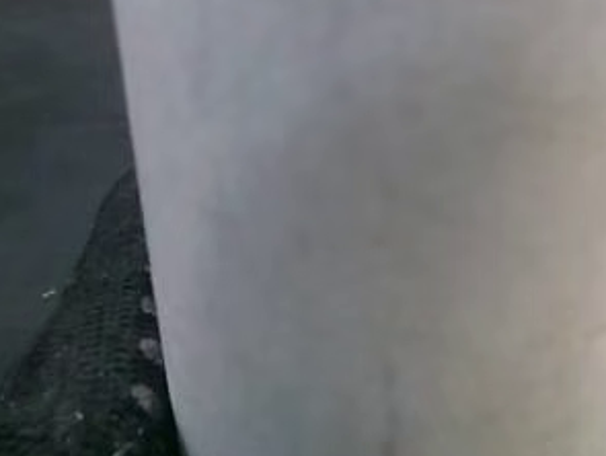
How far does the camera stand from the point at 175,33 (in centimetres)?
5.6

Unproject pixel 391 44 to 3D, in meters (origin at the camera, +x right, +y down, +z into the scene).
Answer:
(0.005, -0.011, 0.050)

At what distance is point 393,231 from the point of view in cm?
5.6

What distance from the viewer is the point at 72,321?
6.6 centimetres

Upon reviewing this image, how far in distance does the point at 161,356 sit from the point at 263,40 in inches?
1.01

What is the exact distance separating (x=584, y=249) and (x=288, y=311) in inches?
0.81

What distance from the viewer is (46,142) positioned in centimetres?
35.2

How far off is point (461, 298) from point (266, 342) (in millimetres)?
13

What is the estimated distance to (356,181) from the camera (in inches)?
2.16

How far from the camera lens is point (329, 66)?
0.052 meters

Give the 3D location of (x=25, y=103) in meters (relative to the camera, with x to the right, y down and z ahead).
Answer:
(-0.127, -0.056, 0.372)

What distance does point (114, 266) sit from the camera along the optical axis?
7.0 centimetres

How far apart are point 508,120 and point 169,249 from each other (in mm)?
24

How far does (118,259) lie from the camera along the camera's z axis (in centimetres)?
7.0

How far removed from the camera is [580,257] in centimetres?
5.7

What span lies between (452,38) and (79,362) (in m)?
0.035

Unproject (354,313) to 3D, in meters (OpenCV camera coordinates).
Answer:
(0.003, 0.006, 0.056)
